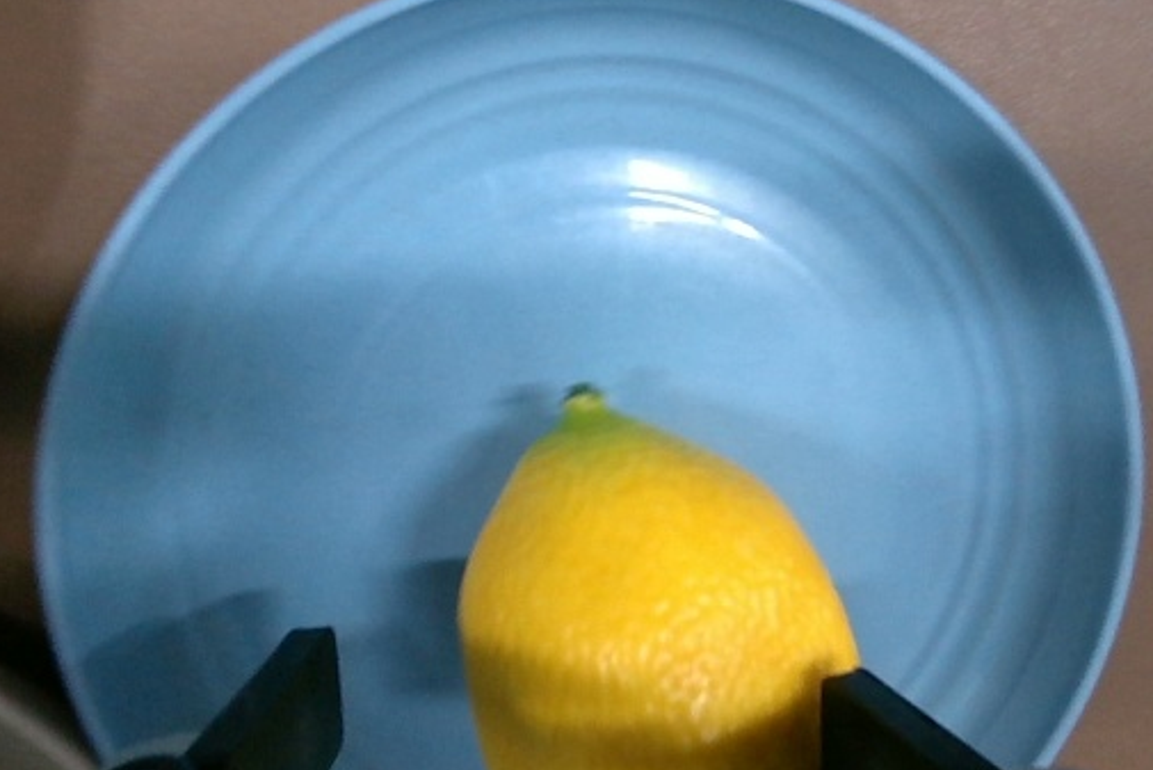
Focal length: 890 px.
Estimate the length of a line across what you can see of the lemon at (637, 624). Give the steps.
Physical span ≈ 6.3 cm
Endpoints: (460, 624), (848, 624)
Span in the image = 848 - 460 = 388 px
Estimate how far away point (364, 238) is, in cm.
15.9
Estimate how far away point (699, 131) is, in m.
0.165
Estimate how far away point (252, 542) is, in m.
0.164
